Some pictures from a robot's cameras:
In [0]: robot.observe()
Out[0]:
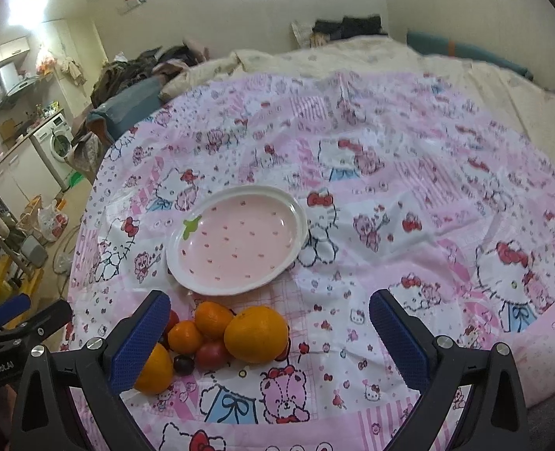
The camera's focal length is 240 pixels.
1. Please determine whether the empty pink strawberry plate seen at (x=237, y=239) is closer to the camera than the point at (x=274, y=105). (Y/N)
Y
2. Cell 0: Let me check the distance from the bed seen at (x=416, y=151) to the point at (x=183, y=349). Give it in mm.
445 millimetres
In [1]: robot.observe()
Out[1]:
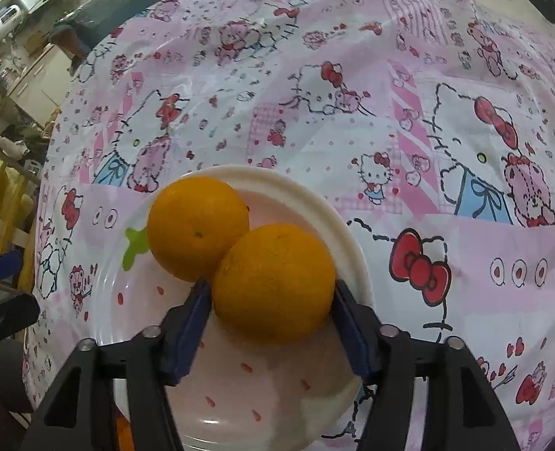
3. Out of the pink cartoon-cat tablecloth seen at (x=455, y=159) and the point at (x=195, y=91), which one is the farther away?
the point at (x=195, y=91)
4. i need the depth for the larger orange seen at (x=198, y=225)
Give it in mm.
121 millimetres
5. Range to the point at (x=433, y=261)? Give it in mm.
118 millimetres
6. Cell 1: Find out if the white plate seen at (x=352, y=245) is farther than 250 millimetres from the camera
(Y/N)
N
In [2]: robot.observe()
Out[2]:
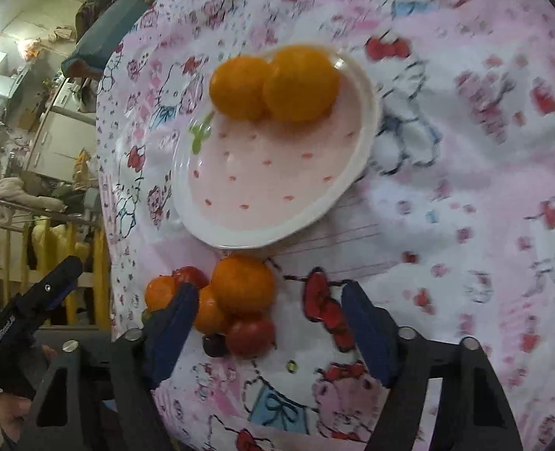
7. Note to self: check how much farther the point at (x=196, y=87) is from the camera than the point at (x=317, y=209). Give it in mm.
120 millimetres
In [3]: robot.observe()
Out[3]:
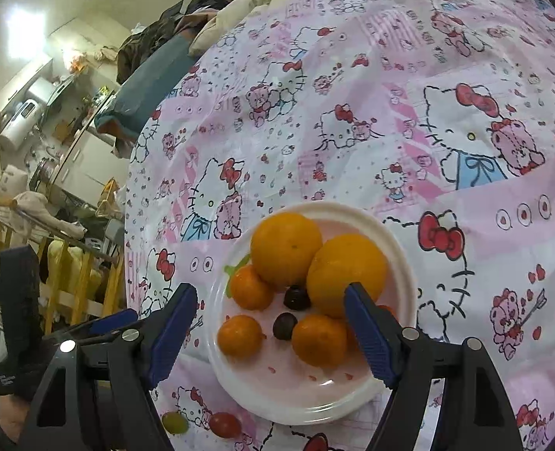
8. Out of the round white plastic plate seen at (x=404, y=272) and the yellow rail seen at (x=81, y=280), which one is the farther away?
the yellow rail
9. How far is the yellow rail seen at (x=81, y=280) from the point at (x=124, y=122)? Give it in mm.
1386 millimetres
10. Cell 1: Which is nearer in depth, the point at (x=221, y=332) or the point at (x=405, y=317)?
the point at (x=405, y=317)
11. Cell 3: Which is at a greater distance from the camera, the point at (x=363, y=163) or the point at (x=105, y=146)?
the point at (x=105, y=146)
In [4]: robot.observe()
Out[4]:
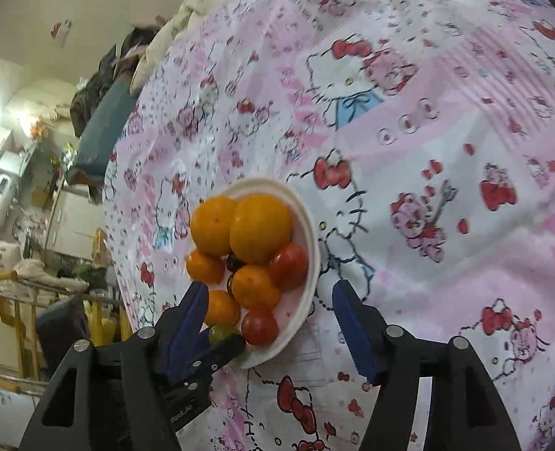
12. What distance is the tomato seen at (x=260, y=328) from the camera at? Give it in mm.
182 millimetres
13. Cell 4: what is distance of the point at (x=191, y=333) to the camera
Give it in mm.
88 millimetres
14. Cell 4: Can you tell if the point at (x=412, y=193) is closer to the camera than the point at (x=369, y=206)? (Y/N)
Y
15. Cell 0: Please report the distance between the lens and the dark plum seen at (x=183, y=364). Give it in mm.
213 millimetres
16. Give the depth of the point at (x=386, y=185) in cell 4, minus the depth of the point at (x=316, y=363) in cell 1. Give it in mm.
47 millimetres
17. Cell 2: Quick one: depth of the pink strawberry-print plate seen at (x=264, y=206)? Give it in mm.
186 millimetres
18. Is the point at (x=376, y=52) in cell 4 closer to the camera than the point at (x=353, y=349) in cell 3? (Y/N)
N
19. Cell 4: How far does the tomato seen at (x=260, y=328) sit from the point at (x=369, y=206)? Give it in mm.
127 millimetres
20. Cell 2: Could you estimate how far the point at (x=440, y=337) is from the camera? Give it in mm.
98 millimetres
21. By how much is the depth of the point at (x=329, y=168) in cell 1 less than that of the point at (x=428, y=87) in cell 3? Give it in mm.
39 millimetres
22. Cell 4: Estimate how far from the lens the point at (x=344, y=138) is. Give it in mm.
198 millimetres
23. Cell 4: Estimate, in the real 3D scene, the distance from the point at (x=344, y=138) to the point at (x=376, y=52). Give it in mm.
109 millimetres
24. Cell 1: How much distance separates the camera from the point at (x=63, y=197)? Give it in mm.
202 millimetres
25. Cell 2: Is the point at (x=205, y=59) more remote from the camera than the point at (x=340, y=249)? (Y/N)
Y
